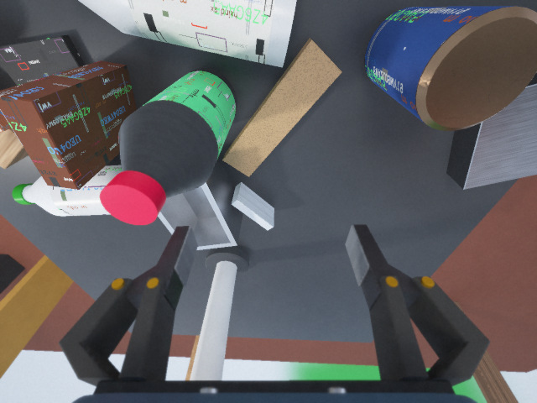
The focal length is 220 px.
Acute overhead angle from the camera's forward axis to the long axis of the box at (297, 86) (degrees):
36 deg
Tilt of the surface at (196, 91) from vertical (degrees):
0 deg
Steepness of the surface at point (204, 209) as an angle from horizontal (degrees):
0 deg
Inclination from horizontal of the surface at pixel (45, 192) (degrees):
37 deg
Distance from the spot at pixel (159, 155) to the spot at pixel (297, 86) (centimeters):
16.4 centimetres
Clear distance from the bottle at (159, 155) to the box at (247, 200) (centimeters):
8.6 centimetres
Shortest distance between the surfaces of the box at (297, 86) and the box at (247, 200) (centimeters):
2.6 centimetres
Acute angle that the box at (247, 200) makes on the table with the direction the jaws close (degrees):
47 deg
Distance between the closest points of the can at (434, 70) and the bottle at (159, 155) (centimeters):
14.0 centimetres
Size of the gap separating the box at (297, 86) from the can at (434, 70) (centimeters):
2.5 centimetres
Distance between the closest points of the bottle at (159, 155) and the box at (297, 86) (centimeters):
1.6 centimetres
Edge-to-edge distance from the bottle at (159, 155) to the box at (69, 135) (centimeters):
5.3 centimetres
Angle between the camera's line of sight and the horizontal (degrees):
49 deg
